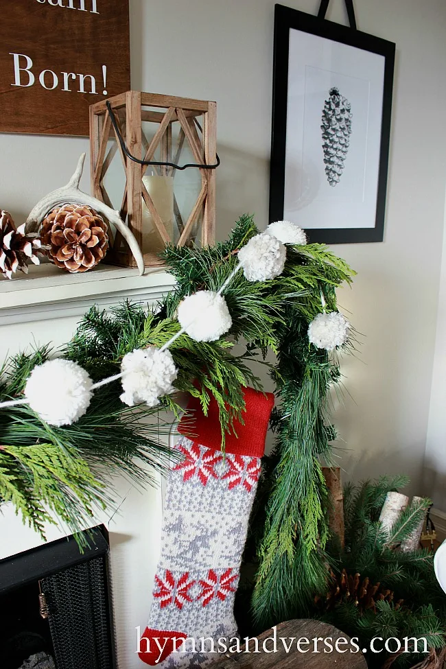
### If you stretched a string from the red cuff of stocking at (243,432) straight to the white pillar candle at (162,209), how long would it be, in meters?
0.5

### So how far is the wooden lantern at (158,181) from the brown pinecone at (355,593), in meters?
1.0

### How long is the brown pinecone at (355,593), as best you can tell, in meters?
0.2

